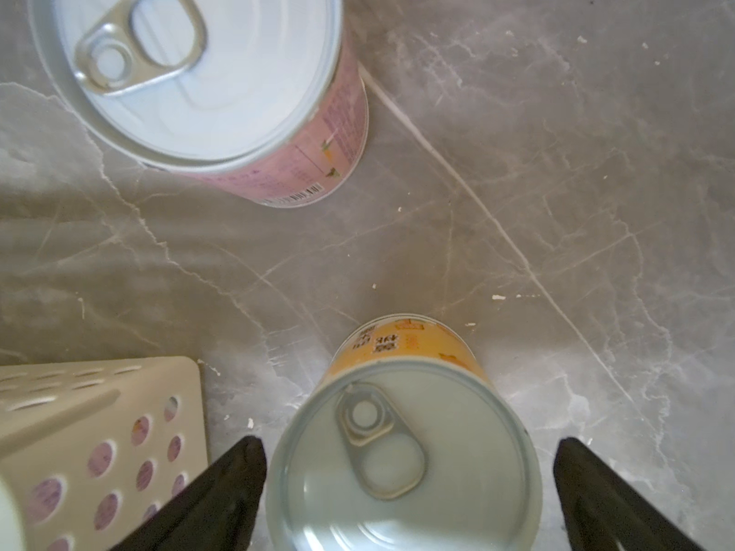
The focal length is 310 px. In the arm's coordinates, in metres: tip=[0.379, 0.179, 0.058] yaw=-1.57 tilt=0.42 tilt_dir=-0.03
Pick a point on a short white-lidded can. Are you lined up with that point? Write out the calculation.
Short white-lidded can: pixel (405, 463)
Going straight down, the gripper lands at: (405, 454)
Gap right in the image ≈ 0.000 m
Gap up in the image ≈ 0.002 m
Image right, in the arm's axes = (cos(yaw), sin(yaw)) = (cos(-1.57), sin(-1.57)) = (0.001, -1.000)
Image up, in the arm's axes = (-sin(yaw), cos(yaw)) = (1.000, 0.001)
Move = gap right · image right + gap up · image up = 0.000 · (0.001, -1.000) + 0.002 · (1.000, 0.001) = (0.002, 0.000) m
Goal = tip + move = (0.379, 0.179) + (0.002, 0.000) = (0.381, 0.179) m
Length of the move = √(0.002² + 0.000²) = 0.002 m
Lined up (within 0.02 m)? 0.002 < 0.02, so yes
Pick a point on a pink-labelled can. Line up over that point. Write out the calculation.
Pink-labelled can: pixel (221, 88)
Going straight down, the gripper lands at: (405, 454)
Gap right in the image ≈ -0.050 m
Gap up in the image ≈ 0.097 m
Image right, in the arm's axes = (cos(yaw), sin(yaw)) = (cos(-1.57), sin(-1.57)) = (0.001, -1.000)
Image up, in the arm's axes = (-sin(yaw), cos(yaw)) = (1.000, 0.001)
Move = gap right · image right + gap up · image up = -0.050 · (0.001, -1.000) + 0.097 · (1.000, 0.001) = (0.097, 0.050) m
Goal = tip + move = (0.379, 0.179) + (0.097, 0.050) = (0.476, 0.229) m
Length of the move = √(0.097² + 0.050²) = 0.109 m
Lined up before the move (within 0.02 m)? 0.109 ≥ 0.02, so no
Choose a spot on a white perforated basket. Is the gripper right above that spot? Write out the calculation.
White perforated basket: pixel (80, 446)
Going straight down, the gripper lands at: (405, 454)
Gap right in the image ≈ -0.089 m
Gap up in the image ≈ 0.007 m
Image right, in the arm's axes = (cos(yaw), sin(yaw)) = (cos(-1.57), sin(-1.57)) = (0.001, -1.000)
Image up, in the arm's axes = (-sin(yaw), cos(yaw)) = (1.000, 0.001)
Move = gap right · image right + gap up · image up = -0.089 · (0.001, -1.000) + 0.007 · (1.000, 0.001) = (0.007, 0.089) m
Goal = tip + move = (0.379, 0.179) + (0.007, 0.089) = (0.386, 0.268) m
Length of the move = √(0.007² + 0.089²) = 0.089 m
Lined up (within 0.02 m)? 0.089 ≥ 0.02, so no
